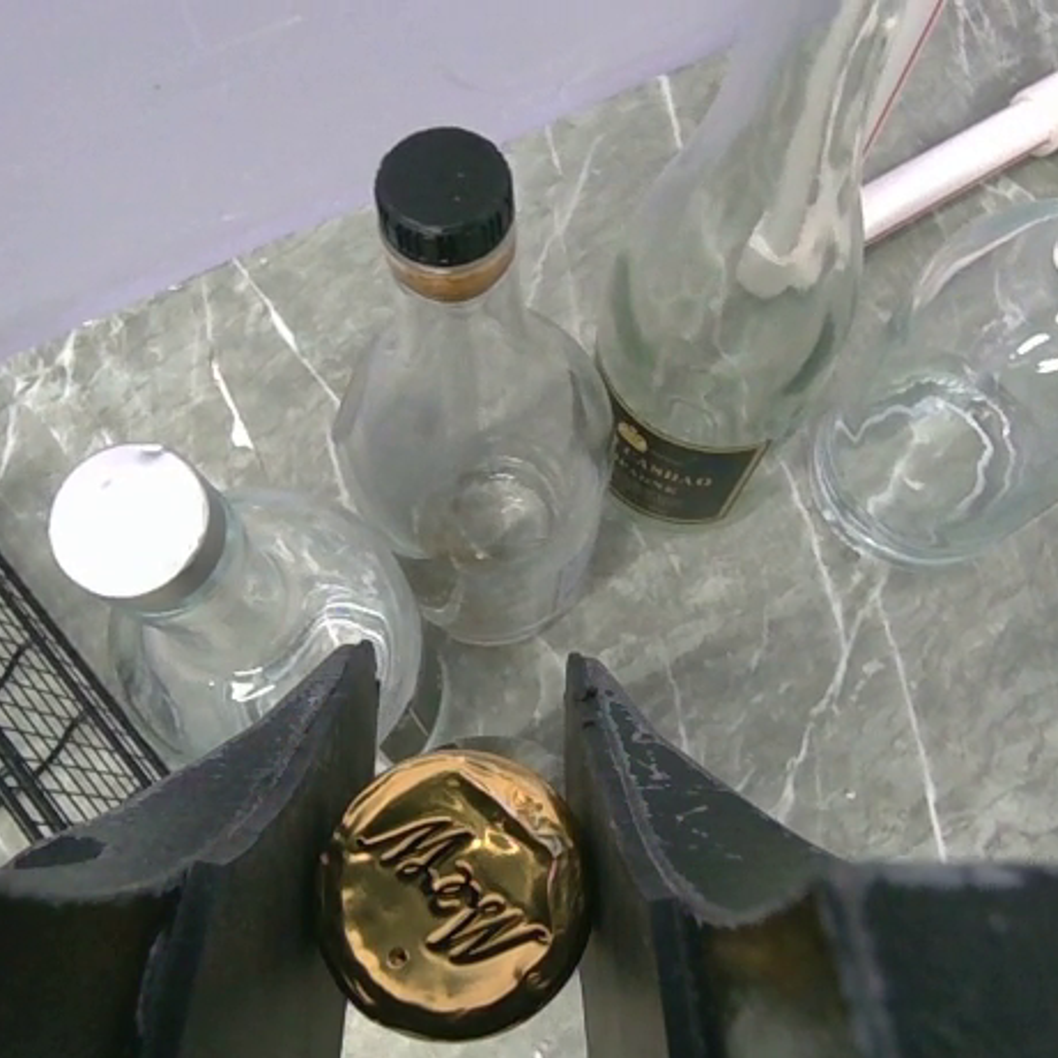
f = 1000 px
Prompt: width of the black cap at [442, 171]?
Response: A grasp on the black cap at [442, 171] requires a jaw opening of about 2.7 cm.

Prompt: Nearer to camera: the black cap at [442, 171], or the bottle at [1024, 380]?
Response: Of the black cap at [442, 171] and the bottle at [1024, 380], nearest the camera position is the black cap.

